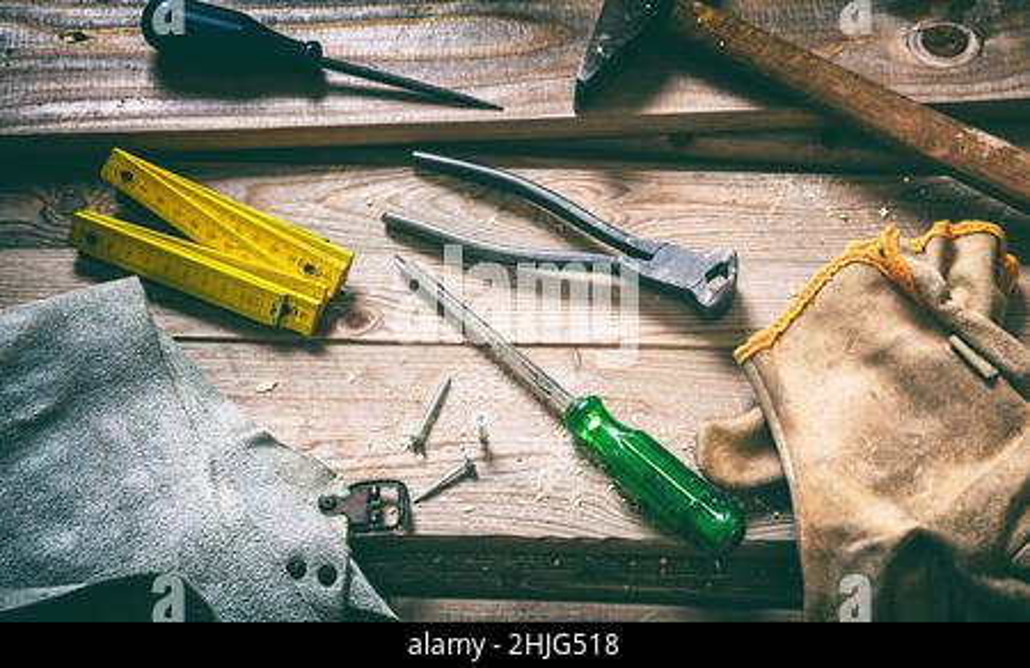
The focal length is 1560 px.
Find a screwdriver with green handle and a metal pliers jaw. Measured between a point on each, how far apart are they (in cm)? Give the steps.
Screwdriver with green handle: pixel (607, 435), depth: about 84.6 cm
Metal pliers jaw: pixel (635, 259), depth: about 89.7 cm
Difference in the image plane: about 10.0 cm
Depth difference = 89.7 - 84.6 = 5.1 cm
Distance = sqrt(difference in the image plane^2 + depth difference^2) = sqrt(10.0^2 + 5.1^2) = 11.2 cm
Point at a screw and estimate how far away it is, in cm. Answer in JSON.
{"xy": [429, 419], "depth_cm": 87.3}
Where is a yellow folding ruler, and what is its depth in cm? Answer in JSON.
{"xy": [216, 248], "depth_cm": 92.0}
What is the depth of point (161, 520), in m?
0.823
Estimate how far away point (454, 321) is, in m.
0.904
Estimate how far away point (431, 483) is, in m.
0.858
